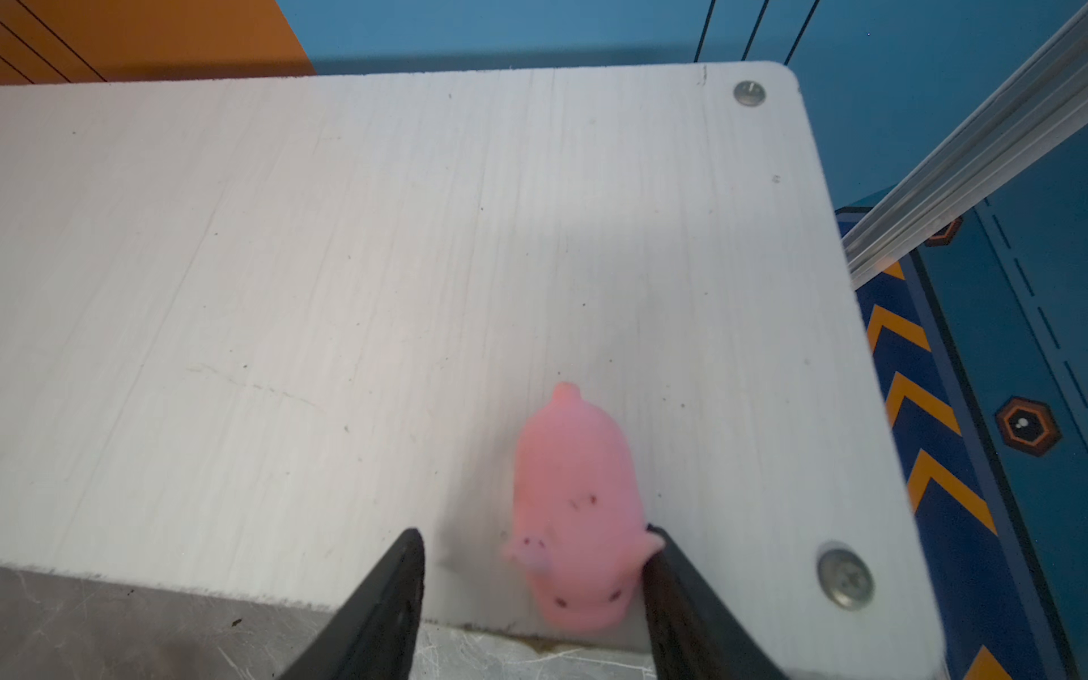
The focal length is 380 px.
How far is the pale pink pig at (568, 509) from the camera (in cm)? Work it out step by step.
True span ~ 3.0 cm
Opposite edges: (512, 531), (636, 485)
Span in the image = sqrt((636 - 512)**2 + (531 - 485)**2) = 132 px
Distance from the camera = focal length * true span / span in the image = 380 * 3.0 / 132 = 8.6 cm
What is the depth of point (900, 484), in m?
0.099
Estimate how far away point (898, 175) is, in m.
0.402
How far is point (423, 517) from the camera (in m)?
0.107
